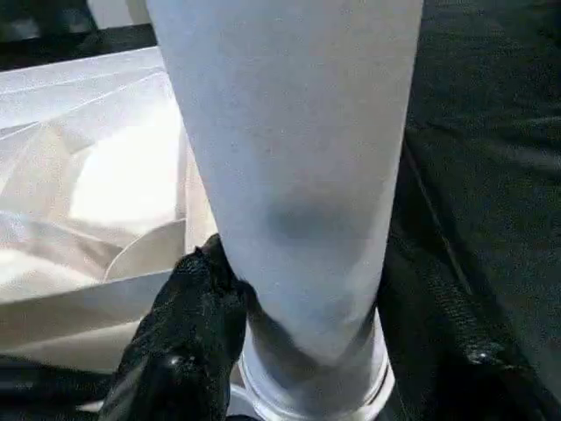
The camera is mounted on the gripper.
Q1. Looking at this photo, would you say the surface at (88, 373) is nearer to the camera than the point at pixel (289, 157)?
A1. no

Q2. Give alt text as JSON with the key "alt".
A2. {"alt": "A pale, smooth cylindrical object between two gripper fingers, with a light-coloured container on the left"}

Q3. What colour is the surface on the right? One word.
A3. Black

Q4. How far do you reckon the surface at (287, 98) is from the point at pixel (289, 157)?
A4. 0.9 cm

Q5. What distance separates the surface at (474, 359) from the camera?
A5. 5.6 cm

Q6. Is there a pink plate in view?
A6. No, there is no pink plate in view.

